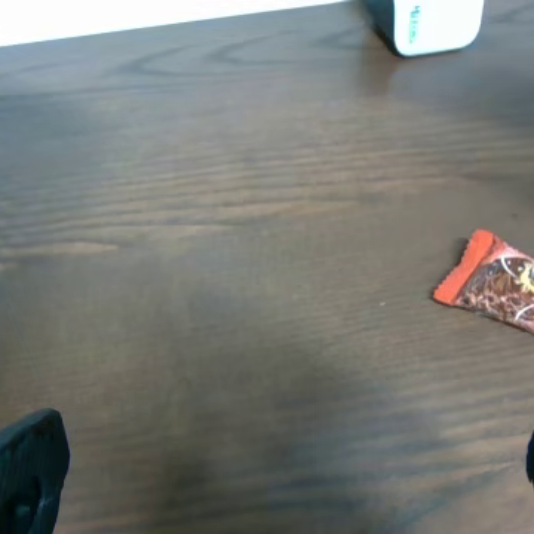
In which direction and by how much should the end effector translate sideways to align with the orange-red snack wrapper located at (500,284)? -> 110 millimeters right
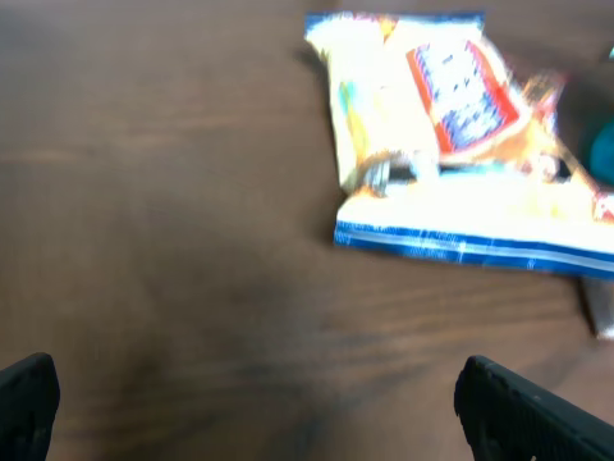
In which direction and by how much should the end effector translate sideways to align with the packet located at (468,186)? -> 100 millimeters right
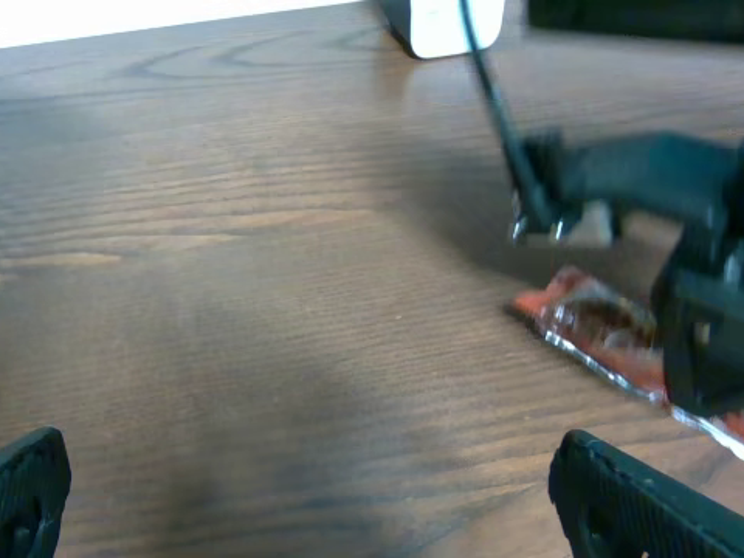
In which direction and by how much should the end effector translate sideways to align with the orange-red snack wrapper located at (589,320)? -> 138 millimeters right
